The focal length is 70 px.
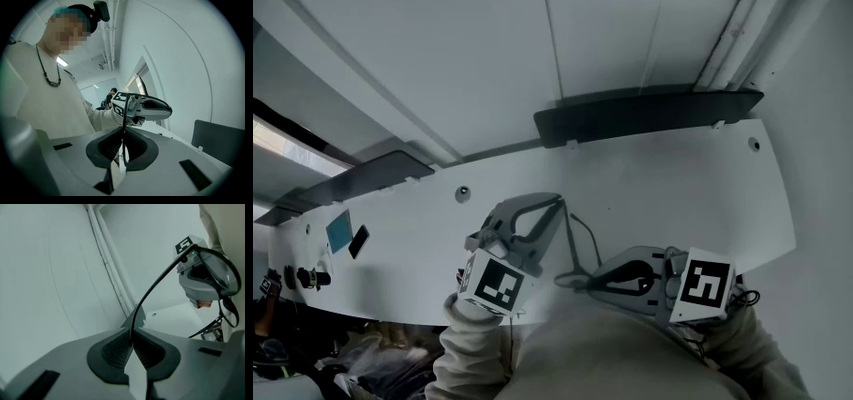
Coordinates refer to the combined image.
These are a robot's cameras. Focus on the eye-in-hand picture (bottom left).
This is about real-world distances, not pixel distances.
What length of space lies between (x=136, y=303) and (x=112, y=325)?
0.419 m

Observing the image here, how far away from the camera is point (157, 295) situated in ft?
2.912

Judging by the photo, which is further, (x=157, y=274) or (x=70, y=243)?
(x=157, y=274)

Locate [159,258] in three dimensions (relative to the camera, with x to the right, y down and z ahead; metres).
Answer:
(0.433, -0.518, 0.726)

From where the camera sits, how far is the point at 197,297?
0.309 feet

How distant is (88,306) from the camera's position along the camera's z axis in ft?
1.633

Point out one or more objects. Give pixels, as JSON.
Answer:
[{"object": "glasses", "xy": [219, 273]}]

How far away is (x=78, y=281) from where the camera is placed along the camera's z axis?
464mm

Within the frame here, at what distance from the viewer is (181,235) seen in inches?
20.17

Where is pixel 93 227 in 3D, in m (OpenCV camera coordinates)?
(-0.402, -0.914, 0.642)

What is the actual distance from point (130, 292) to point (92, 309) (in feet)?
1.726

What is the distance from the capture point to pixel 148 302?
96.2 cm

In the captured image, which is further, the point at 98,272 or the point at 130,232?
the point at 130,232

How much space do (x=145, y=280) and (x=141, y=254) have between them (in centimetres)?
34.2

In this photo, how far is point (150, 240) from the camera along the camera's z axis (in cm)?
68.4

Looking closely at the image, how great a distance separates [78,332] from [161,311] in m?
0.951

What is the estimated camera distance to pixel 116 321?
0.698 m

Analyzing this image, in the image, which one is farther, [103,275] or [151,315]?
[151,315]
